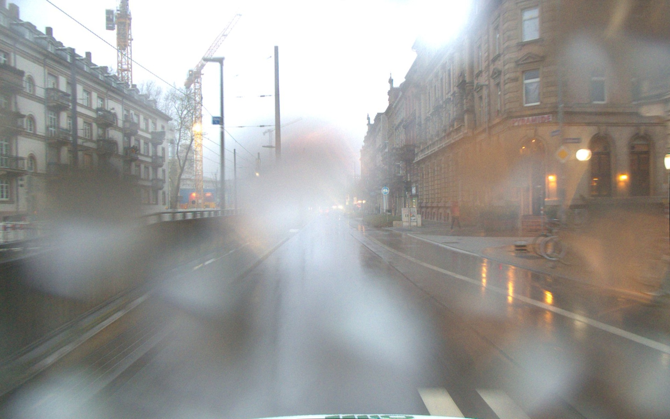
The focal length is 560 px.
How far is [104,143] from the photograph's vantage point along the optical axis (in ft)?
201

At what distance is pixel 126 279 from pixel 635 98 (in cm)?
1698

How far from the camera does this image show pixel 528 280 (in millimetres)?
18538

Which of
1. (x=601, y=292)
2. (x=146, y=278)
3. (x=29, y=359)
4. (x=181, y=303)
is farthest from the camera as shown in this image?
(x=601, y=292)

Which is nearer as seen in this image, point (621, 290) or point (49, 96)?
point (621, 290)

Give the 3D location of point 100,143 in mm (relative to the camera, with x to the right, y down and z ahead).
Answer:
(-26199, -6485, 61430)

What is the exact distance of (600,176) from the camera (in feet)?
103

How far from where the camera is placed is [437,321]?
7.56 m

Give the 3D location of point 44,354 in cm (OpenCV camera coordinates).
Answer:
(-247, 119, 471)

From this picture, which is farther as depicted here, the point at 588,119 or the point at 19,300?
the point at 588,119

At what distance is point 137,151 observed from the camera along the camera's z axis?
71.4 metres

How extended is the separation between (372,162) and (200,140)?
32.5m

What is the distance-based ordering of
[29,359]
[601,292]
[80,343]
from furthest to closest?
[601,292]
[80,343]
[29,359]

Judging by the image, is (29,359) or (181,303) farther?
(181,303)

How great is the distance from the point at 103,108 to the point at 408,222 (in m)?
36.7

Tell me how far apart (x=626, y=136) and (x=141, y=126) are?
61595 millimetres

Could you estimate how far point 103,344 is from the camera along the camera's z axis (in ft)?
18.0

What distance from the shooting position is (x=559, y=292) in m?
17.5

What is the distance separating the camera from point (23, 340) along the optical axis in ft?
14.1

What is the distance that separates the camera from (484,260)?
18.9m

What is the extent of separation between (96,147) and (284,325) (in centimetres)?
5981

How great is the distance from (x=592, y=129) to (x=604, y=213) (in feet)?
14.7

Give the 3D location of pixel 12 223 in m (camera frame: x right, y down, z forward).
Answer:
(-15.05, 0.79, 25.88)
